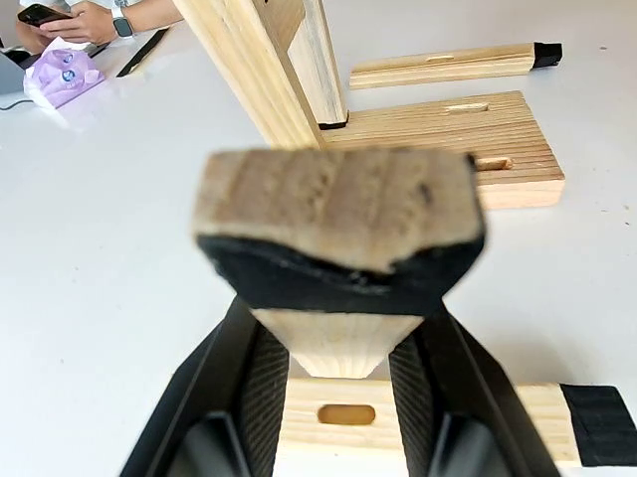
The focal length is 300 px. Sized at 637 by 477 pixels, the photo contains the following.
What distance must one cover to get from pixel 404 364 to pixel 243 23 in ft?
0.57

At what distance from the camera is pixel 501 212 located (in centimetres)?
23.9

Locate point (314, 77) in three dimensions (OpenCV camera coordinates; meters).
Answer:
(-0.013, -0.168, 0.280)

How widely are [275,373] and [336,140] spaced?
279 millimetres

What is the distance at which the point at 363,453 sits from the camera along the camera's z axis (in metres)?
0.15

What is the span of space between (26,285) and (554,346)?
442 millimetres

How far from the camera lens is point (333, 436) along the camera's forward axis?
0.513 ft

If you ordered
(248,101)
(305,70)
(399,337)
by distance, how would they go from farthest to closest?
1. (305,70)
2. (248,101)
3. (399,337)

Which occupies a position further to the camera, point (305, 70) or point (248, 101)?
point (305, 70)

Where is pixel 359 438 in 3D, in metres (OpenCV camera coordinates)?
(0.016, 0.092, 0.154)

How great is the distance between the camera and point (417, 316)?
54 mm

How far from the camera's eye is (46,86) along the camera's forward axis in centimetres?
54.3

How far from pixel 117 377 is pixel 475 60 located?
1.524 feet

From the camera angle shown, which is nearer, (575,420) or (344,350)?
(344,350)

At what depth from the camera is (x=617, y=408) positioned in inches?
5.43

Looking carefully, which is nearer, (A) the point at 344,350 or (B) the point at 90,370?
(A) the point at 344,350

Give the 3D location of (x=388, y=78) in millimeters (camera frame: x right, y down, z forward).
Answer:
(74, -222, 373)

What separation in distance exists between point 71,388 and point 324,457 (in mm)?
193

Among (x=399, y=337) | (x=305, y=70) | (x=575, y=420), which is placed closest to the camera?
(x=399, y=337)

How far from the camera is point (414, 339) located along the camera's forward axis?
67 millimetres

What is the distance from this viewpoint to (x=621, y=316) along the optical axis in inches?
6.85

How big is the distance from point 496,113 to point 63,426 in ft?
1.39

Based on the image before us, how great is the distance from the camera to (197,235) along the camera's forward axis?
4.2 centimetres
